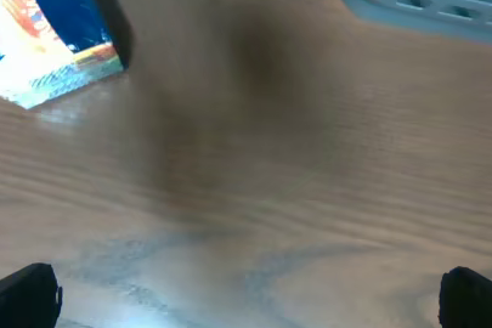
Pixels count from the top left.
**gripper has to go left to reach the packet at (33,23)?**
Yep

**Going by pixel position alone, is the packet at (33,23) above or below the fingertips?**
In the shot, the packet at (33,23) is above the fingertips.

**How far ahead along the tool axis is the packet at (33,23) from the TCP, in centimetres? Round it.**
Roughly 16cm ahead of the tips.

